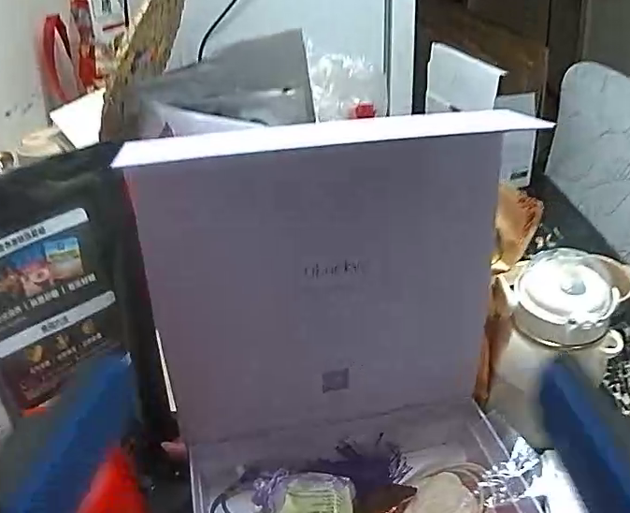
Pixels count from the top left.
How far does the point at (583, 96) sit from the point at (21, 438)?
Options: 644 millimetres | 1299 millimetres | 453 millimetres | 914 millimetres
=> 914 millimetres
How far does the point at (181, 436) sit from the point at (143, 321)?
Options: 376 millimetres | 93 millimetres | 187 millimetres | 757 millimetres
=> 93 millimetres
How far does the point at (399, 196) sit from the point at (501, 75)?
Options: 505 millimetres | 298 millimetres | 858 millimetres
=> 505 millimetres
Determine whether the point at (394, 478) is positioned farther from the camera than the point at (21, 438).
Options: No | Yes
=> Yes
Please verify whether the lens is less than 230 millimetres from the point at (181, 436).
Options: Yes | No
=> No
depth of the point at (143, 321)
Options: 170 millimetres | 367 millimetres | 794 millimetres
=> 367 millimetres
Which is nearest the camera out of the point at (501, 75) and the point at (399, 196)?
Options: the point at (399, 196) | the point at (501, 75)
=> the point at (399, 196)
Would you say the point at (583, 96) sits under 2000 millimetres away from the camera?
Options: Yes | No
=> Yes
